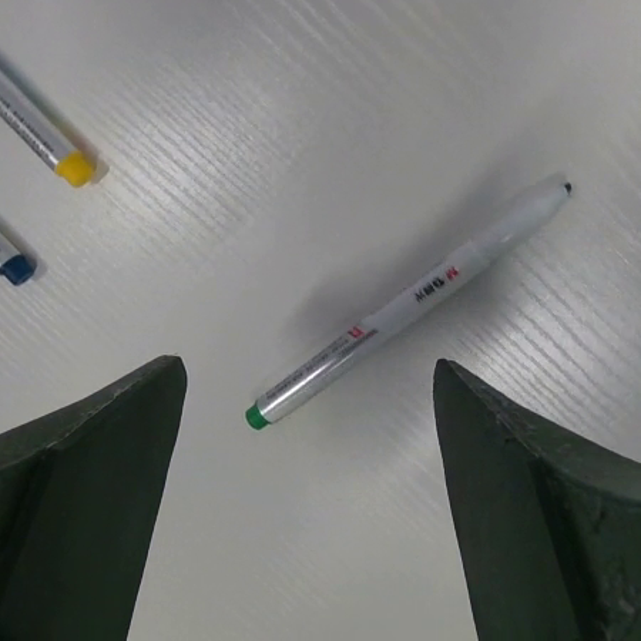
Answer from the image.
which direction does the yellow cap seen at (76, 167) need to go to line up with the gripper, right or left as seen in the picture? Return JSON.
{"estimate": "right"}
Which way along the left-right axis of the frame is the hand from the blue cap seen at (19, 269)? Return JSON.
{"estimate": "right"}
Vertically in the image, from the yellow cap seen at (76, 167) to the blue cap seen at (19, 269): up or down? Return JSON.
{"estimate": "down"}
do the fingertips undershoot the blue cap seen at (19, 269) when the gripper goes 5 inches forward? Return JSON.
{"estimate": false}
